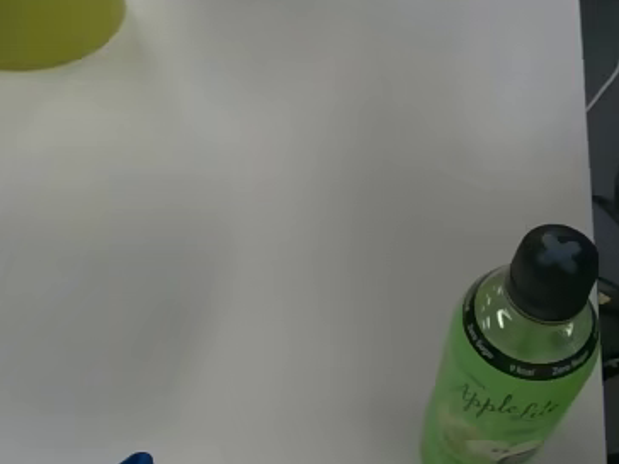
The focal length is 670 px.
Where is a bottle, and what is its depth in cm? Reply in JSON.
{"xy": [514, 354], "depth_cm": 25.9}
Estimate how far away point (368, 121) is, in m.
0.569
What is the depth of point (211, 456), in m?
0.397
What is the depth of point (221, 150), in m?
0.538
